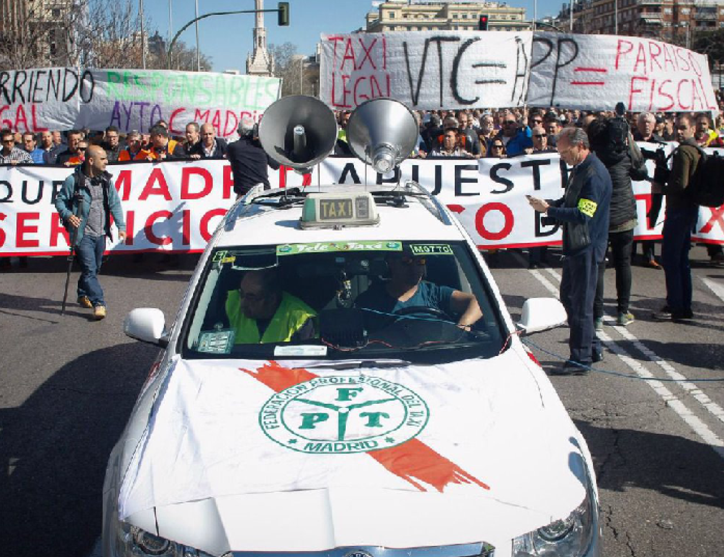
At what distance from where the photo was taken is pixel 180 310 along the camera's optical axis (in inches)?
164

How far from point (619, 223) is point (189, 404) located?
18.4 feet

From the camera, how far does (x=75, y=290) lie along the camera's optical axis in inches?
417

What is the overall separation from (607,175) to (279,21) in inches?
1125

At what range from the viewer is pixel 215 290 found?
4232 mm

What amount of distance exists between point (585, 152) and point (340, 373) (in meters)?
3.71

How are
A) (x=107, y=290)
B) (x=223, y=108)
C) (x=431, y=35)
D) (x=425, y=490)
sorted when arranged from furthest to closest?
(x=223, y=108) → (x=431, y=35) → (x=107, y=290) → (x=425, y=490)

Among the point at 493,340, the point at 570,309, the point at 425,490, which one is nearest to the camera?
the point at 425,490

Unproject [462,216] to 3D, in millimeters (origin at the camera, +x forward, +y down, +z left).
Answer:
(11561, -818, -1324)

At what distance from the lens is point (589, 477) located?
3160mm

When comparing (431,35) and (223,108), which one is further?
(223,108)

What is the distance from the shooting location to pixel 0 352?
7852 millimetres

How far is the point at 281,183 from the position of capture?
1163cm

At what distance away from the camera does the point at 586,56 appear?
41.6 ft

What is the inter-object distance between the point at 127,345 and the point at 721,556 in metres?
5.54

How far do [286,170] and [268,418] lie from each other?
27.5ft

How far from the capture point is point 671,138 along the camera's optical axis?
1358cm

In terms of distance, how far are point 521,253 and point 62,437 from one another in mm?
8604

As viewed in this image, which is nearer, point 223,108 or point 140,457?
point 140,457

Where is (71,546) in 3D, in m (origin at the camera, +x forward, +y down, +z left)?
(4.23, 1.30, 1.41)

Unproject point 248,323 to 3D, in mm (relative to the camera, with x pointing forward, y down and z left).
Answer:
(4159, 216, 540)

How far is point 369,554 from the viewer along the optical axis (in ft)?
8.71

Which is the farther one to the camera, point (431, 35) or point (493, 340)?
point (431, 35)
